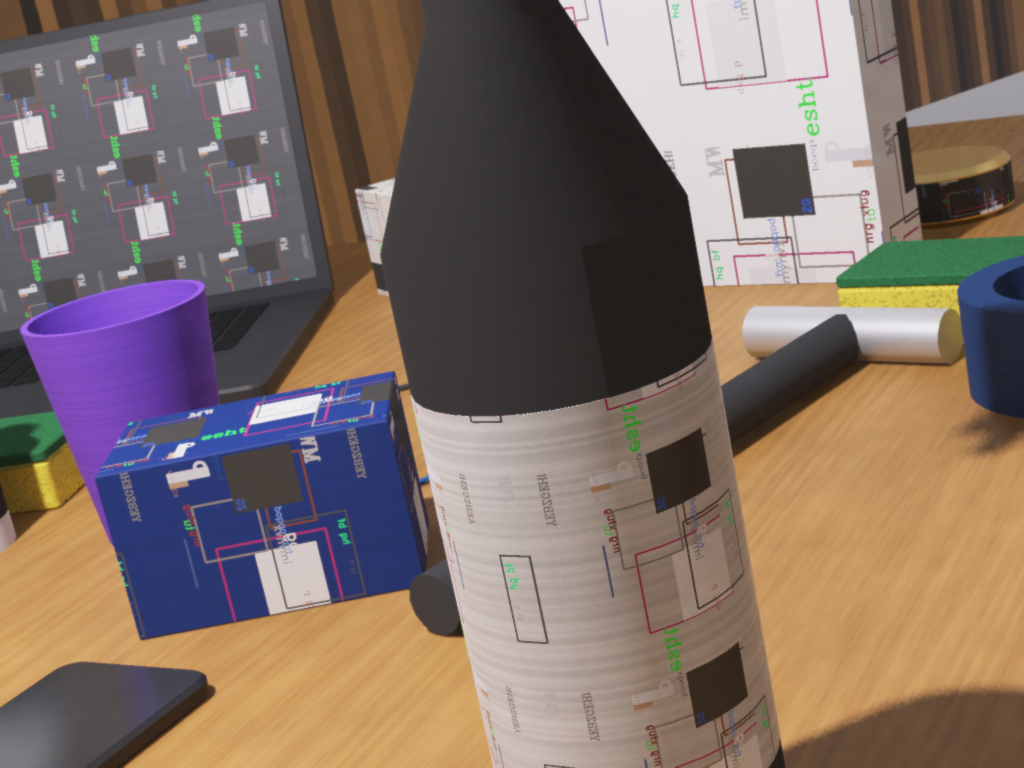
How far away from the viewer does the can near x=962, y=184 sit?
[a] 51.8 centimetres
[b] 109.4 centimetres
[b] 109.4 centimetres

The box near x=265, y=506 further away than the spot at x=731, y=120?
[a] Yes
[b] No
[b] No

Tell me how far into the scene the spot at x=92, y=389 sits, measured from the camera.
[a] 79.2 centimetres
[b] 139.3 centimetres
[a] 79.2 centimetres

